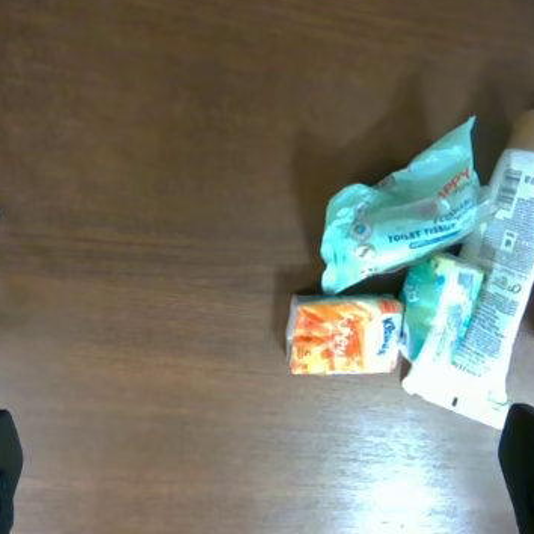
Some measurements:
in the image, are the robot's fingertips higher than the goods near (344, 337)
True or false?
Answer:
false
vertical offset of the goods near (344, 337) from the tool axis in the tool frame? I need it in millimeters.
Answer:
down by 116 millimeters
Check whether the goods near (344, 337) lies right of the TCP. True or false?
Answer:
true
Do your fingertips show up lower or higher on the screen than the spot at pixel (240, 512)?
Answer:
higher
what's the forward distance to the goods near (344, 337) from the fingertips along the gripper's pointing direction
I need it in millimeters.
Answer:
approximately 202 millimeters
